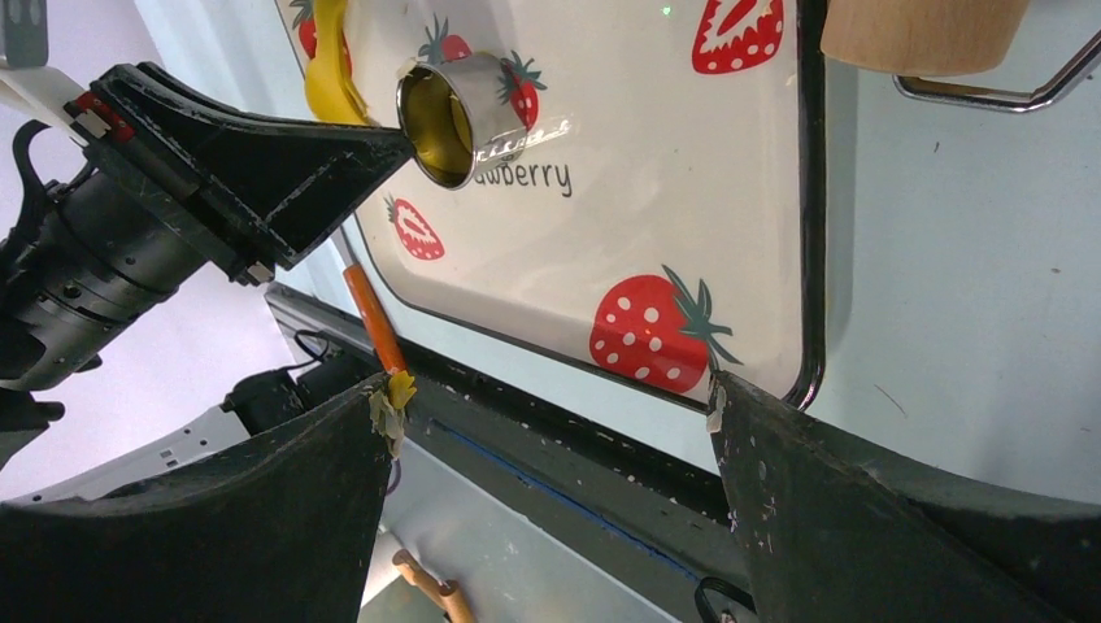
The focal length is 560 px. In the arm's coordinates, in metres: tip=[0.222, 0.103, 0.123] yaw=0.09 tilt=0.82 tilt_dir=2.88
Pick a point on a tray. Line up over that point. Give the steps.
Tray: at (621, 252)
Spot straight below the gripper: (756, 242)
Offset right in the picture: about -0.064 m
Offset up in the picture: about -0.030 m
Picture right, in the arm's axes = (cos(yaw), sin(yaw)) = (cos(0.09), sin(0.09)) = (0.996, 0.090)
Picture up, in the arm's axes = (-sin(yaw), cos(yaw)) = (-0.090, 0.996)
Move = offset right * picture right + offset up * picture up = -0.064 * (0.996, 0.090) + (-0.030) * (-0.090, 0.996) = (-0.061, -0.036) m
Goal = tip + move = (0.222, 0.103) + (-0.061, -0.036) = (0.161, 0.067) m
Length of the move = sqrt((-0.061)^2 + (-0.036)^2) = 0.071 m
Lined up before the move (within 0.02 m)? 0.071 >= 0.02, so no
